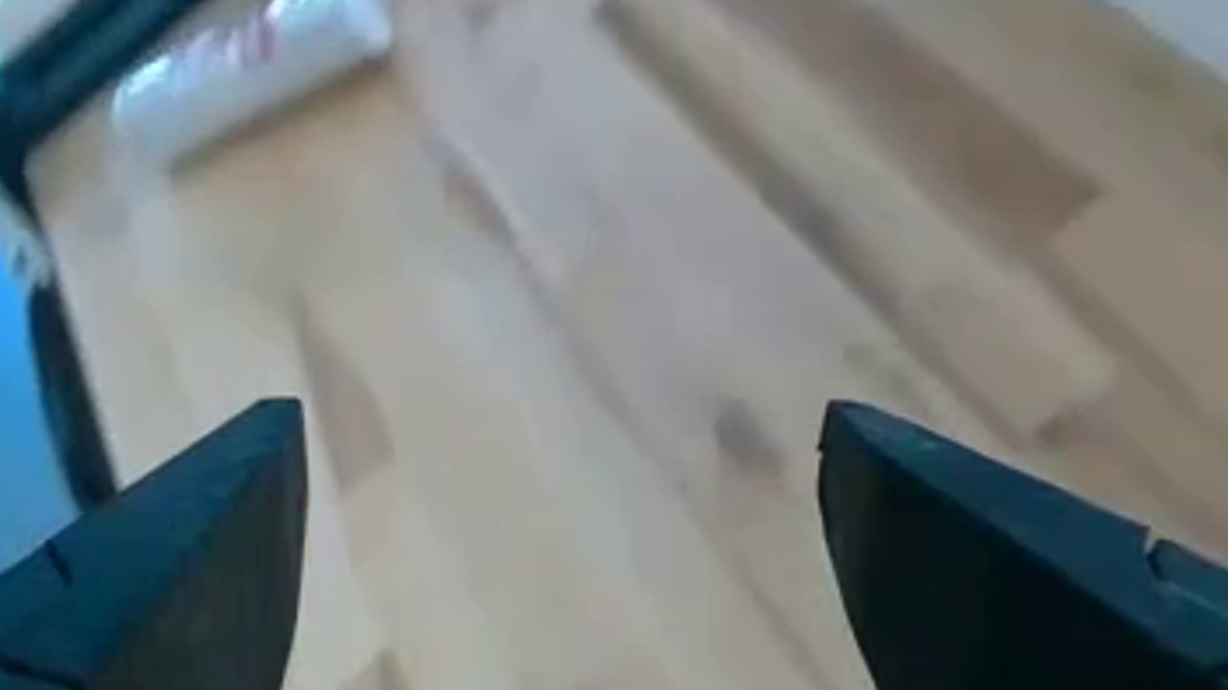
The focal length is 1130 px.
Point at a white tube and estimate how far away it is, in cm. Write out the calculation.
Pixel: (250, 61)
Edges: (224, 30), (271, 116)
Size in pixels = √((271 - 224)² + (116 - 30)²) = 98 px
True size ≈ 5.1 cm
Distance = focal length × true size / size in pixels = 1130 × 5.1 / 98 = 58.8 cm
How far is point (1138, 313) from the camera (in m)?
0.365
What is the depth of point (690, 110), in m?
0.489
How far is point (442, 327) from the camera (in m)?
0.498
